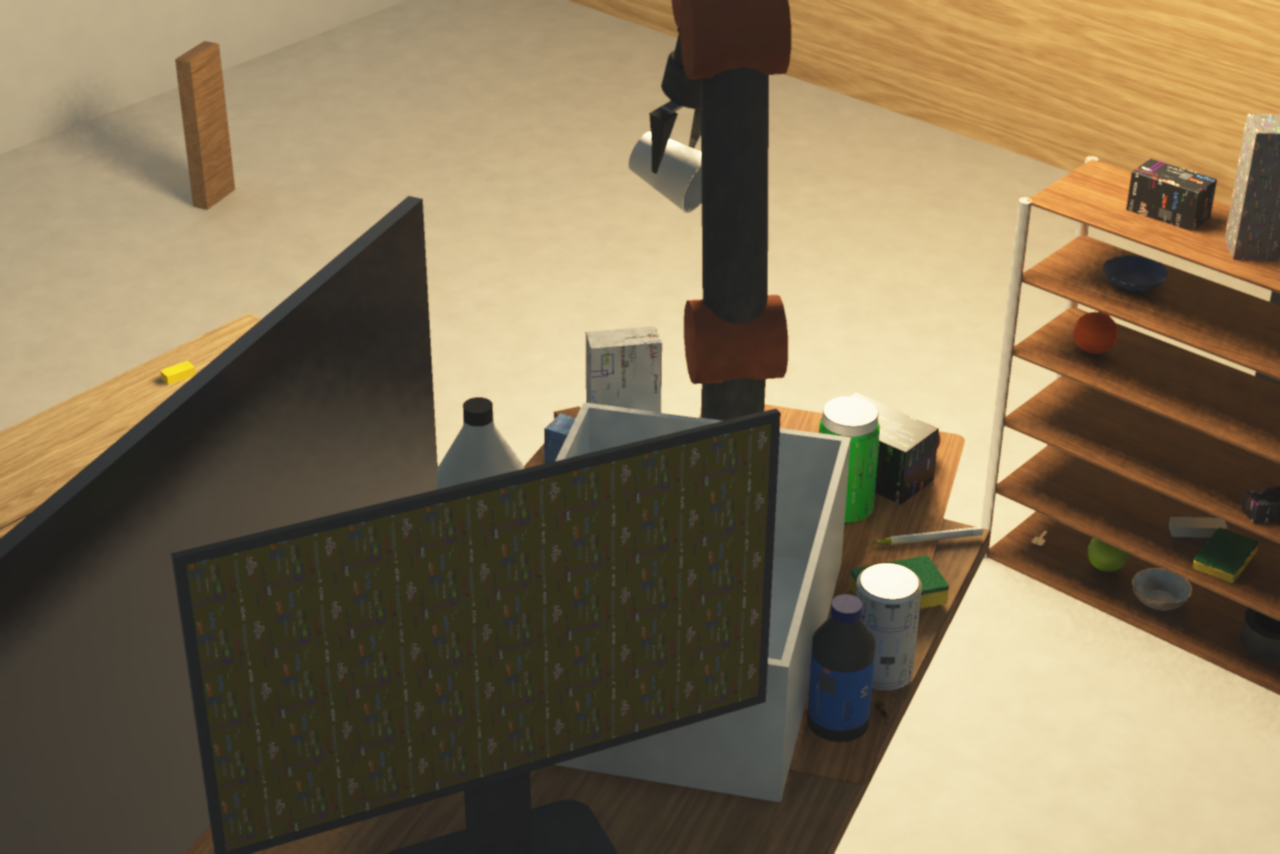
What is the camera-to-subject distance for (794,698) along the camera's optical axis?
79.44 inches

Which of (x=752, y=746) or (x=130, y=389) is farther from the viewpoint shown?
(x=130, y=389)

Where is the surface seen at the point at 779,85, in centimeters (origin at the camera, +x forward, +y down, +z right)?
(566.2, -93.4, 38.2)

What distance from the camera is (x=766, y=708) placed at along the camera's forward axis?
195.8cm

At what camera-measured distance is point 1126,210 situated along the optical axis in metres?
3.431

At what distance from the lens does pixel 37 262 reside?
478.9 cm

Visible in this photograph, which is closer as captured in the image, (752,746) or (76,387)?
(752,746)

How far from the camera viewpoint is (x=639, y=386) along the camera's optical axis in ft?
7.950

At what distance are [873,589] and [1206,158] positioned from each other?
3160 mm

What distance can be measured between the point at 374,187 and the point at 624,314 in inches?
34.66

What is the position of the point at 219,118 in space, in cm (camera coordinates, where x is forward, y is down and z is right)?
(496.7, -74.1, -100.9)

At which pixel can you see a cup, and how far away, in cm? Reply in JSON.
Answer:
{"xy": [671, 172], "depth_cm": 275.8}

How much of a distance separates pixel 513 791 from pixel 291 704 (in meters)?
0.262

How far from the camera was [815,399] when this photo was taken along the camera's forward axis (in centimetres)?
431.4

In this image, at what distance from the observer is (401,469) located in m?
2.631

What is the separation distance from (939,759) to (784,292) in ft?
5.135

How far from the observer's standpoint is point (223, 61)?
5715 mm

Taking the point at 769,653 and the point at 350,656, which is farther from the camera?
the point at 769,653

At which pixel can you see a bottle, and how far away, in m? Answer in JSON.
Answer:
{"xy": [841, 673], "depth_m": 2.042}
